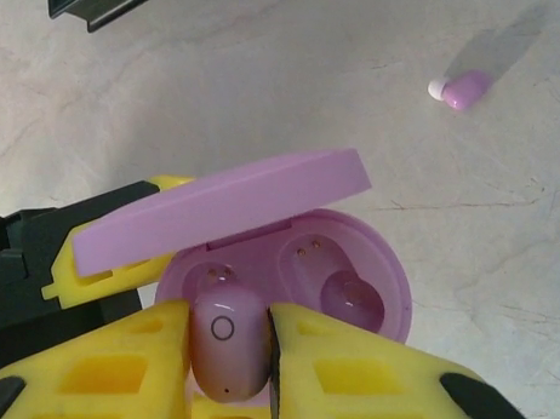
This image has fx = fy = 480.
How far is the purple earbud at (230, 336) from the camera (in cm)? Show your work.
True span ≈ 2.1 cm
Edges: (230, 281), (230, 401)
Apparent span = 401 - 281 = 120 px
Distance from the camera = focal length * true span / apparent span = 480 * 2.1 / 120 = 8.4 cm
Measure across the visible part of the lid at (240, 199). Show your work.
True span ≈ 5.3 cm
Edges: (74, 250), (360, 163)
Apparent span = sqrt((360 - 74)^2 + (250 - 163)^2) = 299 px
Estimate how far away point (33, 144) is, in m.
0.45
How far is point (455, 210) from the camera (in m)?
0.24
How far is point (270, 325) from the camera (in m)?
0.08
